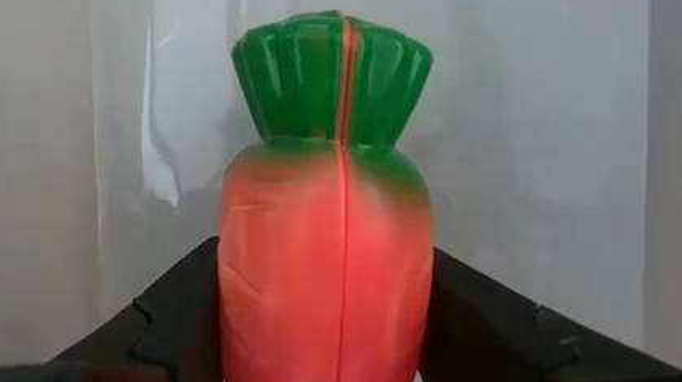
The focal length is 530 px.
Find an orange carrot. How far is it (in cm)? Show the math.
Pixel: (326, 284)
Edge pixels: (221, 237), (430, 237)
Span in the image = 430 - 221 = 209 px
Actual span: about 3.3 cm
Distance = focal length * actual span / span in the image = 530 * 3.3 / 209 = 8.4 cm
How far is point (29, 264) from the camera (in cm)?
12.6
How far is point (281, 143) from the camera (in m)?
0.086
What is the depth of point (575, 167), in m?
0.115
